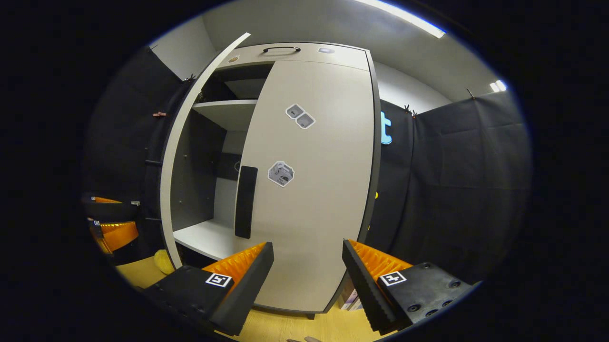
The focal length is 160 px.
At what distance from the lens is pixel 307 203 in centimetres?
25.6

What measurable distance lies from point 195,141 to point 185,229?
1.096 ft

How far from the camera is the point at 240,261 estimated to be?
3.78 inches

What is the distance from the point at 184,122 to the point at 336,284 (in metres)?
0.609

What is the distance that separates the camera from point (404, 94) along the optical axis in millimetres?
992

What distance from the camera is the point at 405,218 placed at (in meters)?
0.833

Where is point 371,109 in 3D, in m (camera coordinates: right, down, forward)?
(0.136, -0.154, 0.263)

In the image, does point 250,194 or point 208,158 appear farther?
point 208,158

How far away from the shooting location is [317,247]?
0.832 ft

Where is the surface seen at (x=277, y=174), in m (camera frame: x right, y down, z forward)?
(-0.048, -0.001, 0.256)

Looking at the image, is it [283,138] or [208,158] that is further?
[208,158]

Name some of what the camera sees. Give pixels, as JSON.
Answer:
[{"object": "wooden tabletop", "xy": [295, 327]}]

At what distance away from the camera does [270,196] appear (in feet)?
0.837

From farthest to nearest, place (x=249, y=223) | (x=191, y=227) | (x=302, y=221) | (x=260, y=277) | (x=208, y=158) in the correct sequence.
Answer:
(x=208, y=158), (x=191, y=227), (x=302, y=221), (x=249, y=223), (x=260, y=277)

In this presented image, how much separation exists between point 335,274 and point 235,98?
2.540ft

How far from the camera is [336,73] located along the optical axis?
0.268m

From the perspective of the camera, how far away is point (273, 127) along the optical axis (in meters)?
0.259

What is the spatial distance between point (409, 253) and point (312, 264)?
0.889 metres
